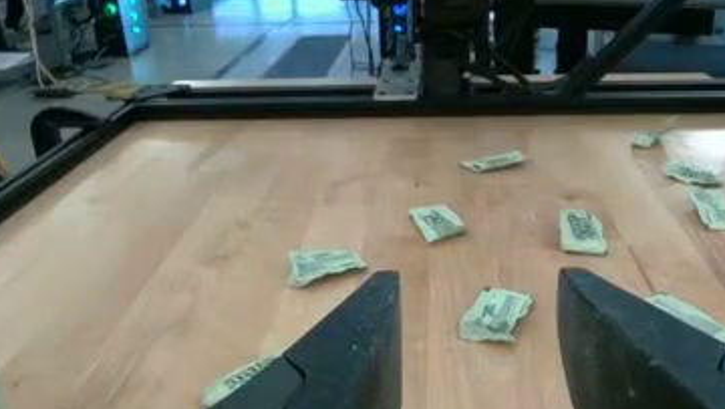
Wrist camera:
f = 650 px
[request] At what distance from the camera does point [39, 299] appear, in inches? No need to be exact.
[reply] 18 in
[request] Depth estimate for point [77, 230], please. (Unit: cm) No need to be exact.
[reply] 53 cm
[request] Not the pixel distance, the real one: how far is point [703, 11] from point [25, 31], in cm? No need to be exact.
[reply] 477 cm
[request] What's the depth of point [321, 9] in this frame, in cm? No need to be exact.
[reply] 534 cm
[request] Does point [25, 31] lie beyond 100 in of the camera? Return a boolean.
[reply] True
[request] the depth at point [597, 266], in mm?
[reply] 432 mm
